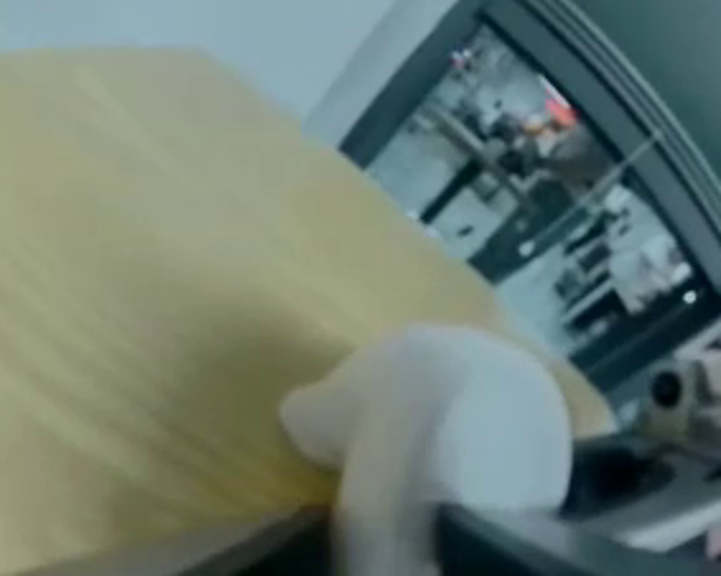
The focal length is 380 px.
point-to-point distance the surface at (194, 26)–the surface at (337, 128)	35.0 cm
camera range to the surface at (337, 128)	81.7 cm
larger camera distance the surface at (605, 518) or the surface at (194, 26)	the surface at (194, 26)
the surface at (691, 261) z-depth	71.7 cm
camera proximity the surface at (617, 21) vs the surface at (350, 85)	the surface at (350, 85)
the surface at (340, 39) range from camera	55.9 cm
